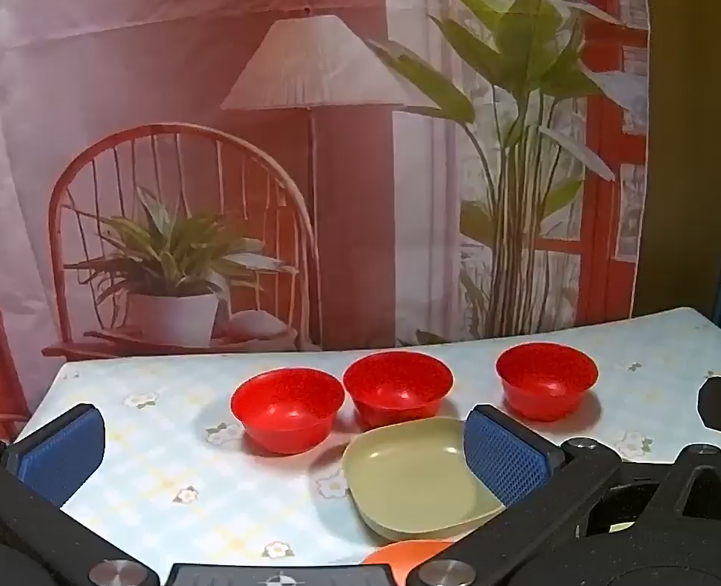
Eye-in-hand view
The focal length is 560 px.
I'd like the distance from the camera to the table at [159, 490]. Tell me briefly.
Its depth is about 512 mm.
I'd like the distance from the camera to the surface at [558, 182]. Tell me briefly.
Its depth is about 773 mm.
I'd like the distance from the camera to the surface at [209, 104]. Tell me briefly.
Its depth is about 708 mm.
I'd like the distance from the camera to the surface at [124, 536]. Tell me briefly.
Its depth is about 451 mm.
I'd like the distance from the camera to the surface at [199, 118]. Tell me briefly.
Its depth is about 713 mm.
I'd like the distance from the camera to the surface at [156, 54]. Tell me briefly.
Its depth is about 675 mm.
